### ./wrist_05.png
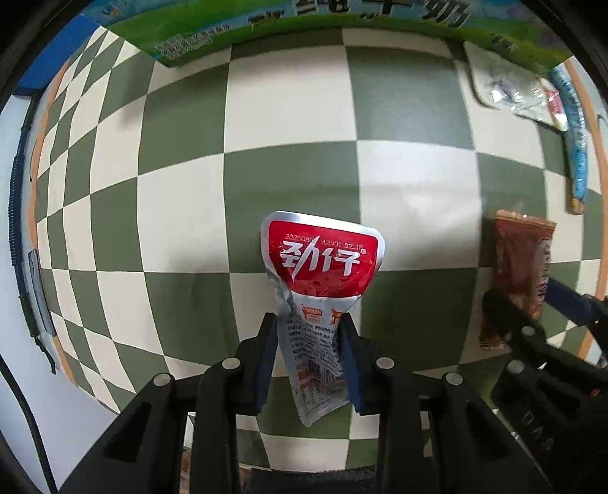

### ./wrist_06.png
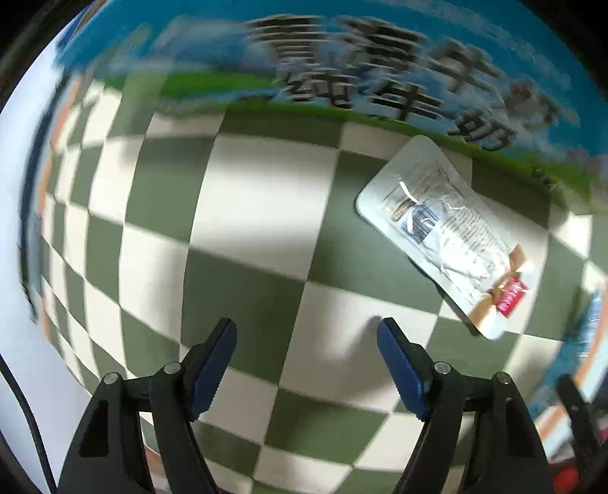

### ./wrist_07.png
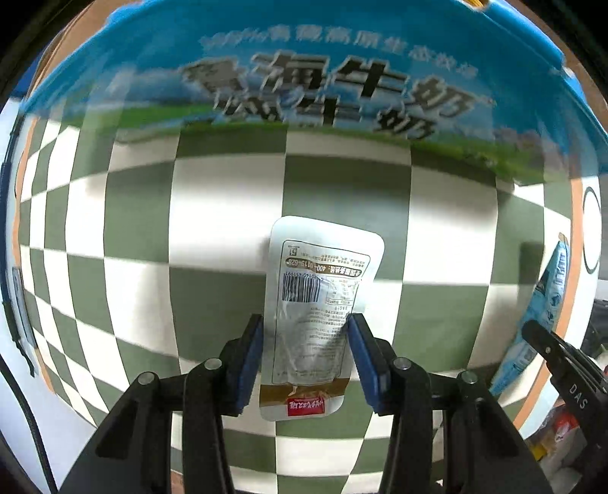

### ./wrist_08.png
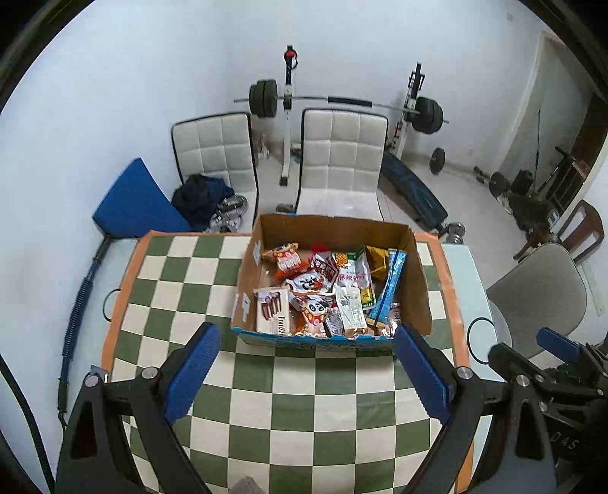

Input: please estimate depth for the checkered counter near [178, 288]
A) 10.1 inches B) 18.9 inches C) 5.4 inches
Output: B
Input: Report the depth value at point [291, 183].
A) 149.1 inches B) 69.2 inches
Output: B
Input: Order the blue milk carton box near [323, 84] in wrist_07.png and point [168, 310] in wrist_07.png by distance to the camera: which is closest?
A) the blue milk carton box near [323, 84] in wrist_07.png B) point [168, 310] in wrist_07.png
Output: A
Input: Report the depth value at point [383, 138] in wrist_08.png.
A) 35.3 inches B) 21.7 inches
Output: A
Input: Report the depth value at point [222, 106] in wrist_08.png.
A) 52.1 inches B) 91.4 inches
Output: A
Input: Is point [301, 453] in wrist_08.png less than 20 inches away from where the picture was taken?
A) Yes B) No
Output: A
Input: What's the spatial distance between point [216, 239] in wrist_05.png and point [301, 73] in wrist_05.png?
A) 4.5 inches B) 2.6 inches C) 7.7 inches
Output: A
